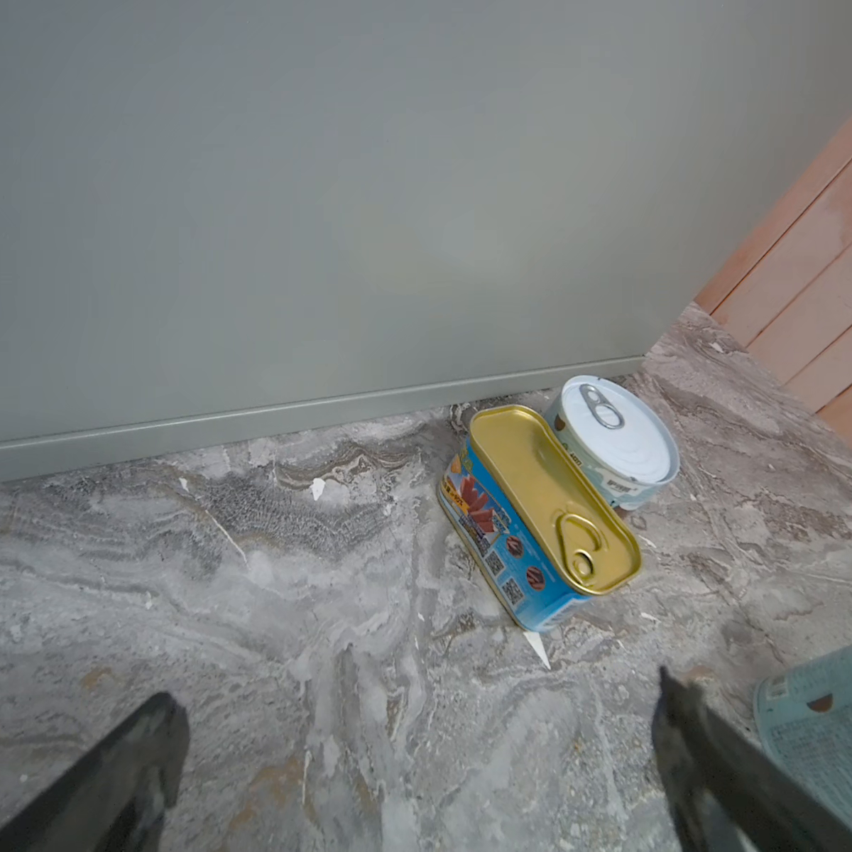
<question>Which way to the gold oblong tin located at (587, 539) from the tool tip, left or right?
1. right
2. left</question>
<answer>1</answer>
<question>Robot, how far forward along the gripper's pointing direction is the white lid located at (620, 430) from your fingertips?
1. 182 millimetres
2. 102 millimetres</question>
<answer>1</answer>
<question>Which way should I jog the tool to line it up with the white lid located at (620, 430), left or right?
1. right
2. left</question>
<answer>1</answer>
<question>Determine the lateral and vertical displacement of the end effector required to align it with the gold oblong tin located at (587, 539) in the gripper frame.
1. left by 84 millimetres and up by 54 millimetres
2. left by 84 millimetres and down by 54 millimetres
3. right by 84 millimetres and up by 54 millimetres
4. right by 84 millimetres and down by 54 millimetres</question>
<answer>4</answer>
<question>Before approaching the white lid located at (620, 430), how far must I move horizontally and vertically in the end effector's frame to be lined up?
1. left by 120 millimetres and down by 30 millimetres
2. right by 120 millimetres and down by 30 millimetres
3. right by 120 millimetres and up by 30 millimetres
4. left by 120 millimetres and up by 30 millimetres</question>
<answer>2</answer>
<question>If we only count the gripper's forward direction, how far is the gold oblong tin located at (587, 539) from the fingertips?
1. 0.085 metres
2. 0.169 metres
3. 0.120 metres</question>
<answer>3</answer>
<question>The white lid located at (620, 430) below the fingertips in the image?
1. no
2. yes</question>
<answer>1</answer>
